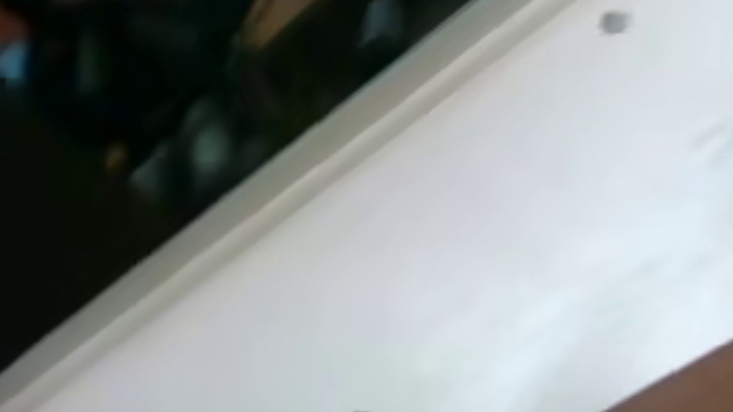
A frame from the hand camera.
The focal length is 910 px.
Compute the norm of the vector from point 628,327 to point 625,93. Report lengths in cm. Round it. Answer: 24
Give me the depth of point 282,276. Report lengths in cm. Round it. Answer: 78
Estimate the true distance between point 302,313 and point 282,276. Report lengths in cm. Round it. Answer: 4
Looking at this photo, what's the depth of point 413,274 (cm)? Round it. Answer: 77
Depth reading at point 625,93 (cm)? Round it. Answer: 65
